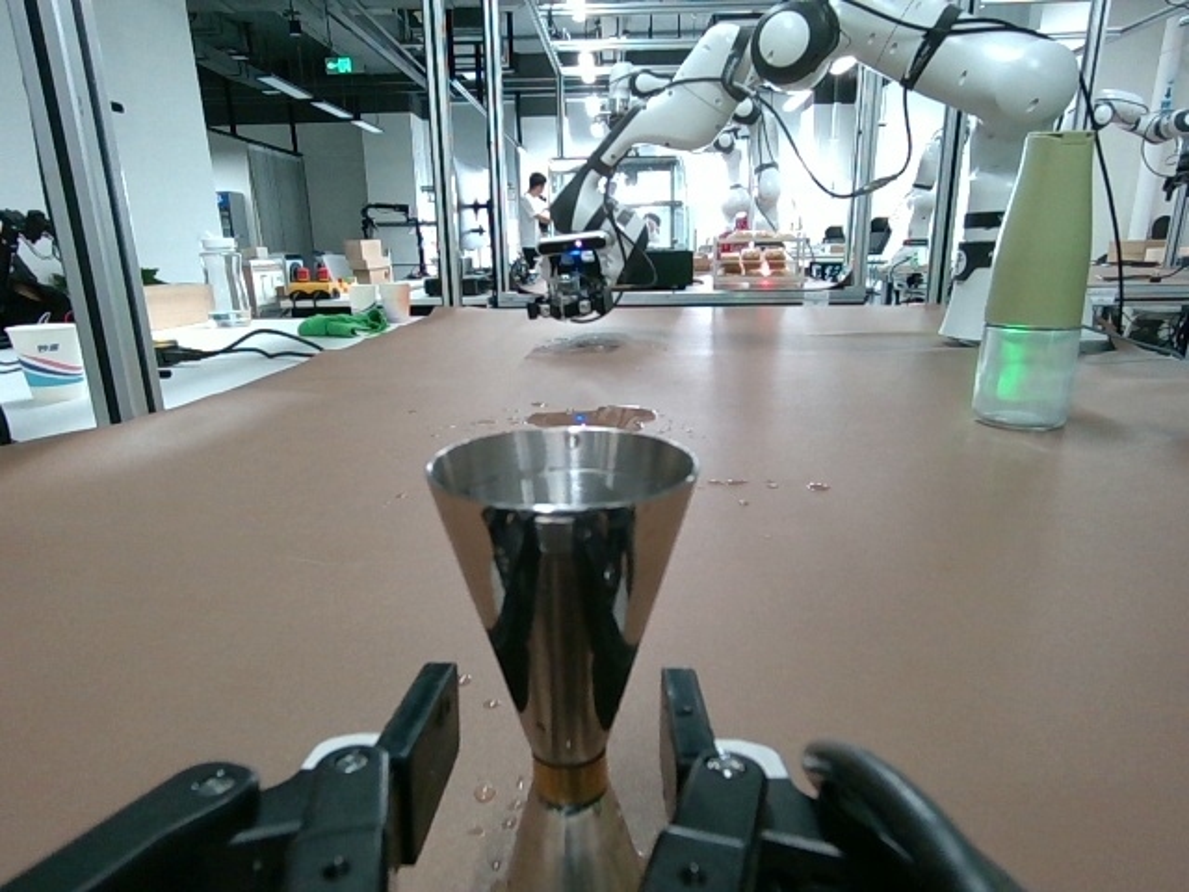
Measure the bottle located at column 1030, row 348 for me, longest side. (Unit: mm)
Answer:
About 230 millimeters, I think.
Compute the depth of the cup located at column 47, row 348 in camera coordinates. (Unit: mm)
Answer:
Approximately 822 millimeters.
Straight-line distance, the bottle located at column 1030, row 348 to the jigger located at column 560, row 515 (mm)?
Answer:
The distance is about 603 millimeters.
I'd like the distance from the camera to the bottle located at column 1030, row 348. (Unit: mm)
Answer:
The depth is 583 millimeters.
